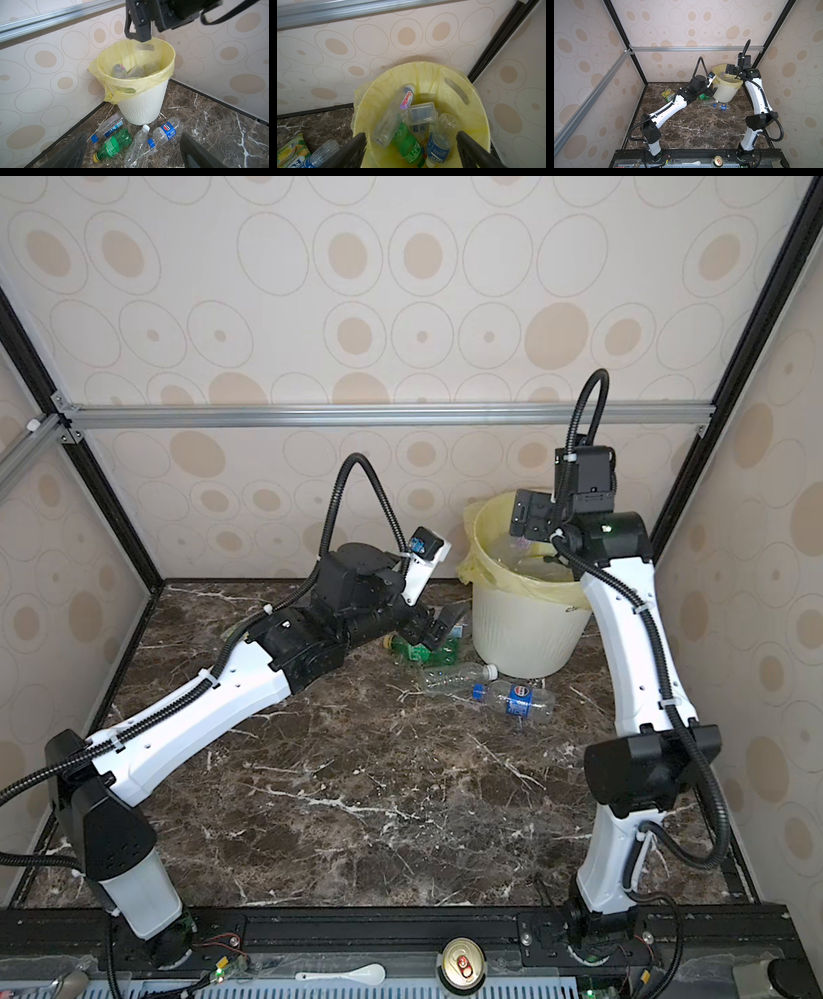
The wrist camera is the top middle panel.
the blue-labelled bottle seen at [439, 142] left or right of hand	right
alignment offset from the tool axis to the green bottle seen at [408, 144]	left by 0.7 cm / down by 17.6 cm
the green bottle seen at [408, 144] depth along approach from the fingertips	10.4 cm
